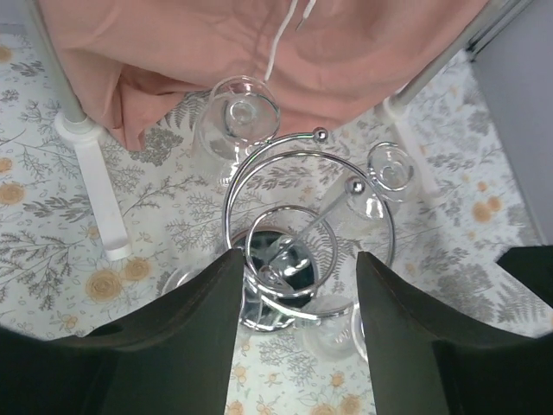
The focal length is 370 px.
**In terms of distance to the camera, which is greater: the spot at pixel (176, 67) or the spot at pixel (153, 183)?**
the spot at pixel (153, 183)

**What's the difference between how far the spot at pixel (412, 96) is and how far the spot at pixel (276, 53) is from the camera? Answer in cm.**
13.4 cm

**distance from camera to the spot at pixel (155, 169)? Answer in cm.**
53.0 cm

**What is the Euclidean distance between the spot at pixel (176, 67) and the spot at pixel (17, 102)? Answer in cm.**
25.2 cm

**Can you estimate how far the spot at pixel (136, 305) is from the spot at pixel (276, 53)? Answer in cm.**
35.7 cm

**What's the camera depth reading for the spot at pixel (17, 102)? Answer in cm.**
51.6 cm

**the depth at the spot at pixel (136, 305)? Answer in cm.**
47.0 cm

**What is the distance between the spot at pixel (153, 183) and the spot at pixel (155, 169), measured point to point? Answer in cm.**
2.2 cm

